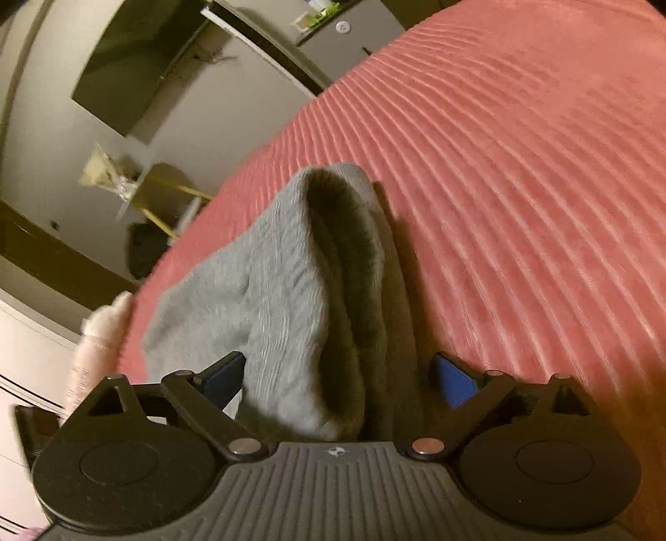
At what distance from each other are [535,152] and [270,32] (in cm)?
169.0

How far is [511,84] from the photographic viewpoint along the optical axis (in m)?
0.162

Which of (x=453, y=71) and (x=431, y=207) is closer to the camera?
(x=431, y=207)

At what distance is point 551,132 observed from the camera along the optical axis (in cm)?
13.0

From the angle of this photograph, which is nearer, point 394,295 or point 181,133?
point 394,295

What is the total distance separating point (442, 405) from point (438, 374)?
0.012 meters

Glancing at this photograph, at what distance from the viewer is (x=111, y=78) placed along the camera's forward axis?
3.801 ft

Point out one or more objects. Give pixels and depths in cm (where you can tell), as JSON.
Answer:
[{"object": "wooden stool", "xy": [162, 196], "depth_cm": 189.8}, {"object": "pink bedspread", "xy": [520, 167], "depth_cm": 13.8}, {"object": "pants", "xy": [300, 291]}, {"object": "dark wall panel", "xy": [125, 71], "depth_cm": 116.3}]

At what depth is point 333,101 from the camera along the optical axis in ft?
1.196

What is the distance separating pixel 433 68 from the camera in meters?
0.237

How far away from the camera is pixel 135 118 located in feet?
4.638

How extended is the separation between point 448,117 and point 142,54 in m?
1.928

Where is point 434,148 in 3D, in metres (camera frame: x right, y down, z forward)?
(0.066, -0.093, 0.192)

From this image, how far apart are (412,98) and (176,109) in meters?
1.914

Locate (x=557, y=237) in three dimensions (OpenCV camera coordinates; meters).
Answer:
(0.098, -0.021, 0.112)

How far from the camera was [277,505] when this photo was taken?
0.142 ft

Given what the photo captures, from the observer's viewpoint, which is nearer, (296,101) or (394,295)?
(394,295)

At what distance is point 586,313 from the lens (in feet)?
0.303
